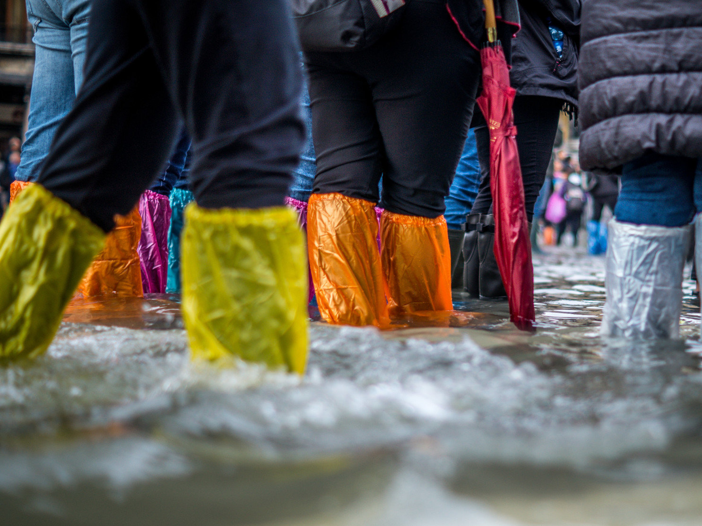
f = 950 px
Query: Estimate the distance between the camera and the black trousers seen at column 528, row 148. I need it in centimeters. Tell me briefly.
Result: About 321 cm from the camera.
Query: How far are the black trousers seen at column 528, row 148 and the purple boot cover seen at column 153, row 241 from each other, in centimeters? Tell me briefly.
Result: Just about 130 cm.
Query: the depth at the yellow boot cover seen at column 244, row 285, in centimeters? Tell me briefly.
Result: About 173 cm from the camera.
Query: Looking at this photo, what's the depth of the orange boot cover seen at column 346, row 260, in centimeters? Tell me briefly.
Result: Maybe 240 cm.
